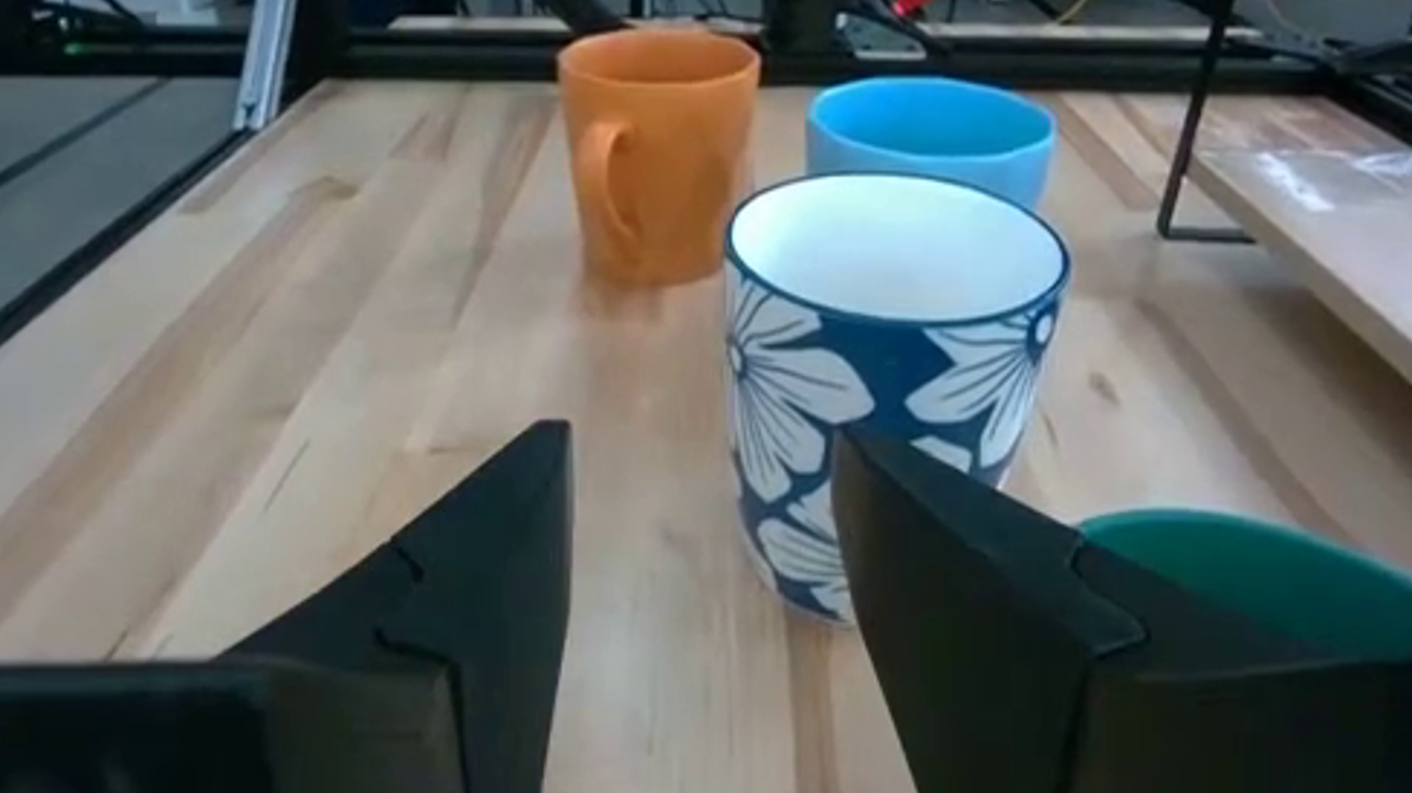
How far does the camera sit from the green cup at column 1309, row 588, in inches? 5.9 inches.
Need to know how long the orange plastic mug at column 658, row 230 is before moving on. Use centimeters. 12.1 centimeters.
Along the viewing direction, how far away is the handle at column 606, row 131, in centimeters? 37.7 centimeters.
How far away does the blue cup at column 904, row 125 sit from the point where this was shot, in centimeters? 38.4 centimeters.
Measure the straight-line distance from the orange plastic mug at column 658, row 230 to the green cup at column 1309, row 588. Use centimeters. 29.2 centimeters.
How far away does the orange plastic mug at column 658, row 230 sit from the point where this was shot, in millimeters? 414 millimeters.
